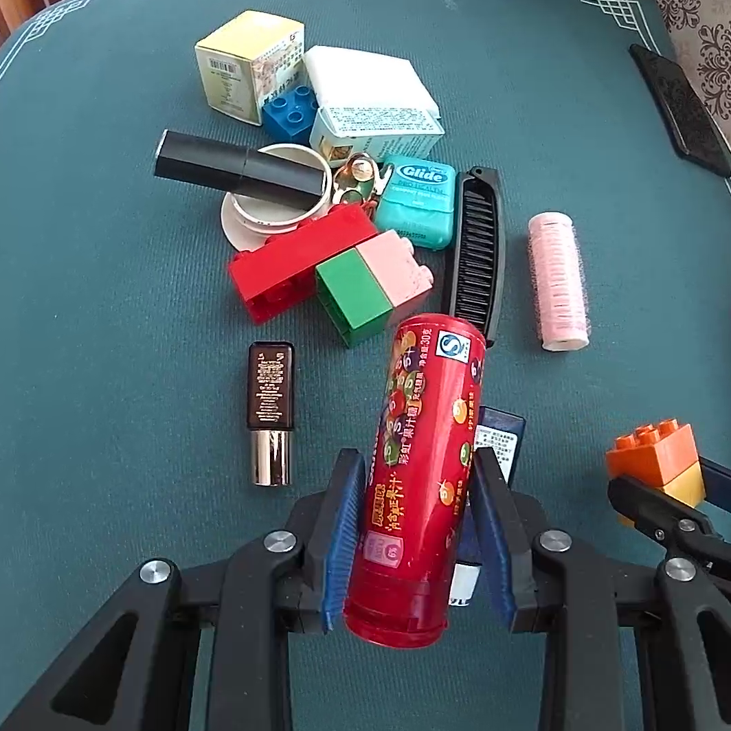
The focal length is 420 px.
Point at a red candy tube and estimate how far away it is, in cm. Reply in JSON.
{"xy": [398, 596], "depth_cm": 9.3}
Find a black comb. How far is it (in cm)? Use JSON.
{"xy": [474, 289], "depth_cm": 19.6}
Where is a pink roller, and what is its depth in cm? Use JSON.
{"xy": [554, 252], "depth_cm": 19.7}
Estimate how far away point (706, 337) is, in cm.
23.5
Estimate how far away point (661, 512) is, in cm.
13.6
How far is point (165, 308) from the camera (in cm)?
17.6
